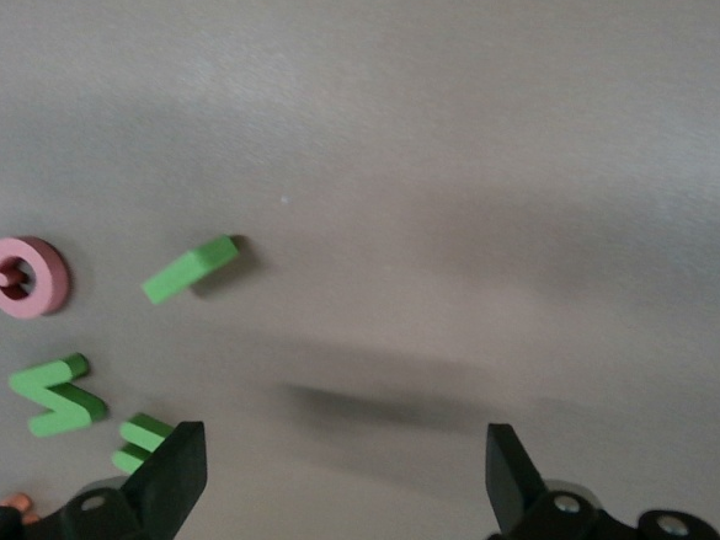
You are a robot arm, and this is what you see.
Along the optical axis, what's the offset from the green bar at (190, 271) to point (158, 357) (meters)? Round it.

0.03 m.

i need the depth for point (24, 75)
Use meters. Round it.

0.18 m.

Say how far the green bar at (190, 271) is from point (321, 116). Use meters. Round it.

0.07 m.

Give the depth of point (449, 260) relative to the camera. Use meters. Round it.

0.16 m.

Quick one: depth of point (430, 474) (meters)? Round it.

0.18 m.

Give me the range from the camera to point (321, 116). Use meters. Round it.

0.16 m.

What is the direct line distance between point (24, 75) and point (83, 230) (meters)? Round it.

0.06 m.

Taking depth into account, what's the distance between point (3, 122) and point (430, 474) (meters)? Round it.

0.21 m.

